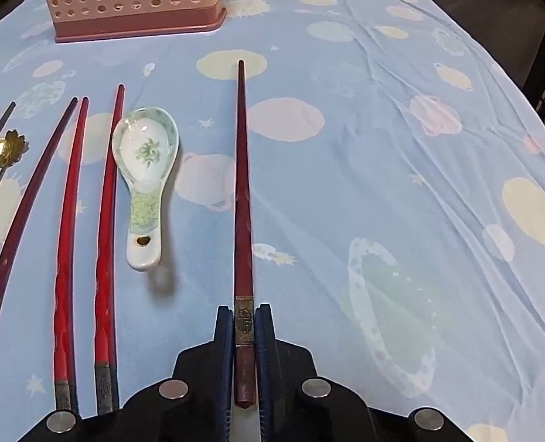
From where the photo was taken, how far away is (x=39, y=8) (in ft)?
1.302

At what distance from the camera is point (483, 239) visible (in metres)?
0.169

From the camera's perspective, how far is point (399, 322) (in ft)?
0.461

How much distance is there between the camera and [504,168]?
0.206 m

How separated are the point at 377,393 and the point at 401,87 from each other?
0.712 ft

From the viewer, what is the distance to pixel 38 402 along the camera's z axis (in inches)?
4.31

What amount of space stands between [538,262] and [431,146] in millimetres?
97

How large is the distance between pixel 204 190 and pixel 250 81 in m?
0.107

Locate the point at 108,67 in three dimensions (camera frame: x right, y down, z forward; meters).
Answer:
(-0.134, -0.128, 0.260)

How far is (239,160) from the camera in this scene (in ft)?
0.633

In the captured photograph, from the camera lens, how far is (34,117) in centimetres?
22.0

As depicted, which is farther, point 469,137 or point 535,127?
point 535,127

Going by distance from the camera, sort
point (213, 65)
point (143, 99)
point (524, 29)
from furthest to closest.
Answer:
1. point (524, 29)
2. point (213, 65)
3. point (143, 99)

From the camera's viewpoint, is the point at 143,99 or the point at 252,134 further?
the point at 143,99

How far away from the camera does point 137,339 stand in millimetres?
132

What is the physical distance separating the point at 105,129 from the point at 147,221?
0.109 meters

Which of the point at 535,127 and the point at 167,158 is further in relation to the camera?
the point at 535,127

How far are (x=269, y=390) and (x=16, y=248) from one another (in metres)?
0.155

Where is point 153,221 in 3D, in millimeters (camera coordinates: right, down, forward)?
(-47, 0, 138)

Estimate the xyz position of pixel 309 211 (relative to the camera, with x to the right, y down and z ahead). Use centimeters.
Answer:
(1.8, -0.5, 17.4)

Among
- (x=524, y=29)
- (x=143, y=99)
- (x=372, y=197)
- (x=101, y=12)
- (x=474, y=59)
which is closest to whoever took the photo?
(x=372, y=197)

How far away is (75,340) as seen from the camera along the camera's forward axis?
0.420ft

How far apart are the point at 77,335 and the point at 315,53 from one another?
263mm
